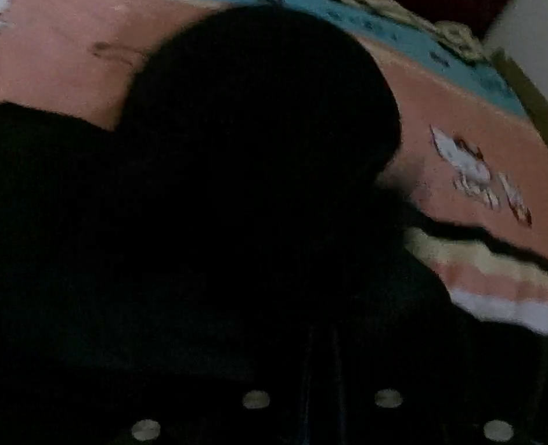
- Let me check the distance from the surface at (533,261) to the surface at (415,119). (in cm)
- 35.6 centimeters
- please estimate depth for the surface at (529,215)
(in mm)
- 579 millimeters
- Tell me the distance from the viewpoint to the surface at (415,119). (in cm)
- 64.9 centimeters
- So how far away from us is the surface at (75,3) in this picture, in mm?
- 544 millimeters
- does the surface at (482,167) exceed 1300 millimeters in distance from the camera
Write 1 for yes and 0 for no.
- 0
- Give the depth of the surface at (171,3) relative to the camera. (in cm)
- 64.6 centimeters
